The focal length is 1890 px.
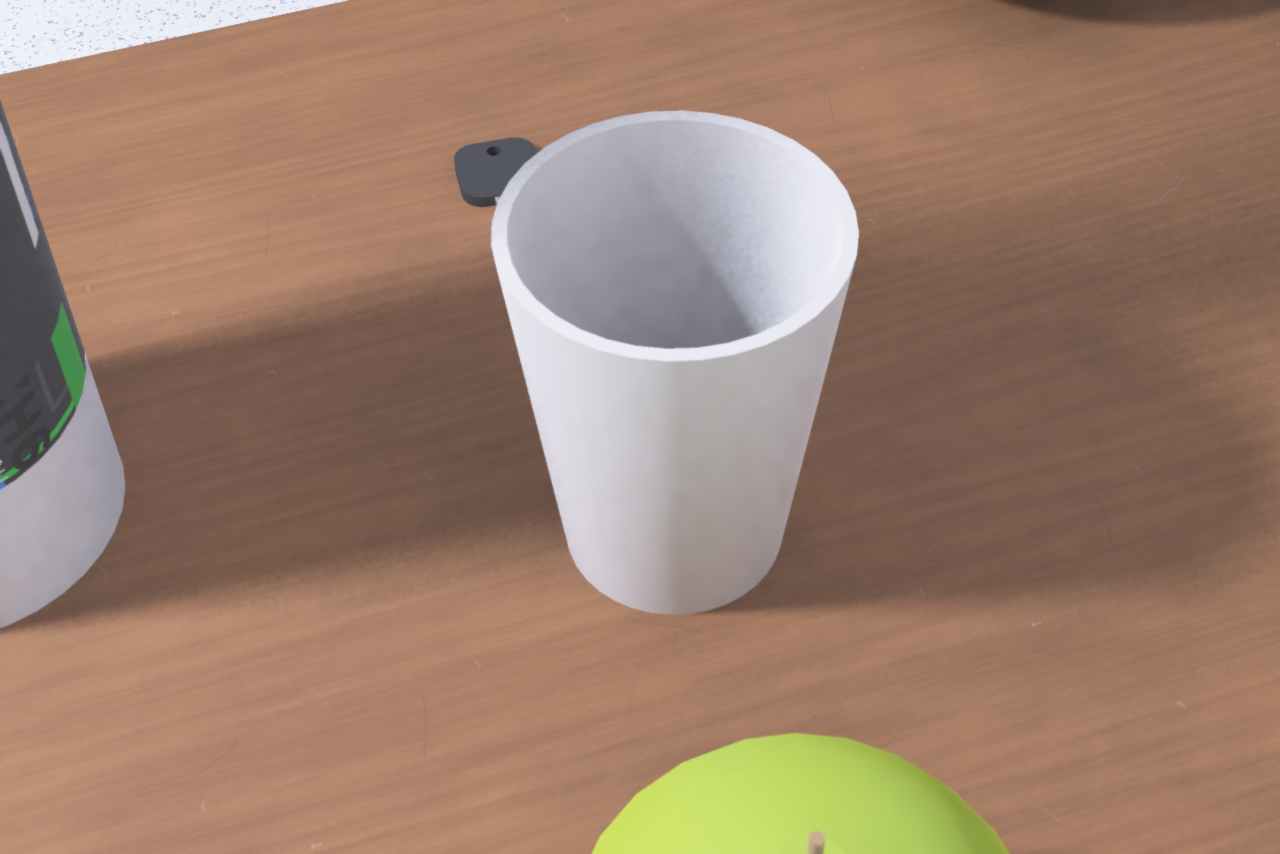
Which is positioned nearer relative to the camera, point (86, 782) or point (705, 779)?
point (705, 779)

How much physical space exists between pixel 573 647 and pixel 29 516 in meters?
0.119

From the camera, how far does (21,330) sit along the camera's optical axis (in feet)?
1.239

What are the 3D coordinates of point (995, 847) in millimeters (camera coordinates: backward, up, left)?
(-310, -69, -58)

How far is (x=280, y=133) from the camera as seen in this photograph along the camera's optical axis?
0.529m

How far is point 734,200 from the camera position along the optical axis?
396mm

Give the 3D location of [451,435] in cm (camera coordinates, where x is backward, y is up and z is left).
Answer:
(-45.4, -0.2, 4.5)

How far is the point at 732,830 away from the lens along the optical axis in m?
0.299

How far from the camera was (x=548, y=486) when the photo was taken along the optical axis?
1.453ft

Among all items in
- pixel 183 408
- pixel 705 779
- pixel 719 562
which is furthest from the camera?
pixel 183 408

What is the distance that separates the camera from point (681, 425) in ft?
1.176

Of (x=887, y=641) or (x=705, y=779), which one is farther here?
(x=887, y=641)

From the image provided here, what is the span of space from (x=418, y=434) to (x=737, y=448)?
0.367 feet

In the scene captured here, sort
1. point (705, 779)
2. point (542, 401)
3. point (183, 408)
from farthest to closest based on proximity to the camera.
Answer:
point (183, 408) > point (542, 401) > point (705, 779)

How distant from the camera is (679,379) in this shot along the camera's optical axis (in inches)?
13.63

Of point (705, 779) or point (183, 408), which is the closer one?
point (705, 779)

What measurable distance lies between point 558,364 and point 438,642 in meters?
0.087

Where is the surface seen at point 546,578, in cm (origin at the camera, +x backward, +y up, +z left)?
(-42.5, -3.4, 2.1)

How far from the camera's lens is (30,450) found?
394 millimetres

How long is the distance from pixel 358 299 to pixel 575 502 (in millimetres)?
116

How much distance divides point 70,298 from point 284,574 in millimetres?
111

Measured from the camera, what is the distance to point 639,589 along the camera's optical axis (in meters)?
0.411

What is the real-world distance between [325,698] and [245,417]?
8.6 cm
